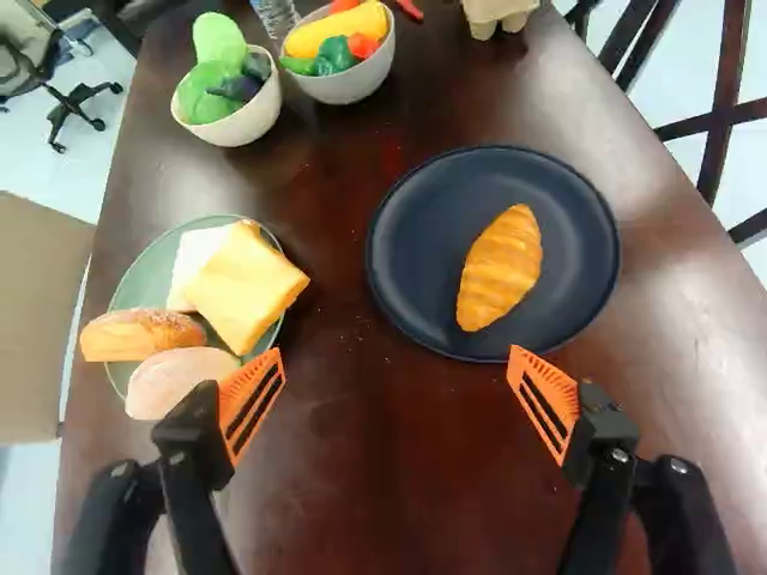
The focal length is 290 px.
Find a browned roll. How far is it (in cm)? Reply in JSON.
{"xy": [143, 333], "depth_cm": 30.1}
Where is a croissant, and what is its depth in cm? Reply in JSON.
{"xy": [499, 268], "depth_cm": 26.2}
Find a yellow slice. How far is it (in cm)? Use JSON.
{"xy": [246, 289], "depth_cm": 31.4}
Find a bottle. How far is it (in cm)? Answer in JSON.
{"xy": [276, 16], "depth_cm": 42.6}
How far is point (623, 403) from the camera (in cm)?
24.9
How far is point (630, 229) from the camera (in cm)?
29.7
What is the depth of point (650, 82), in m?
1.195
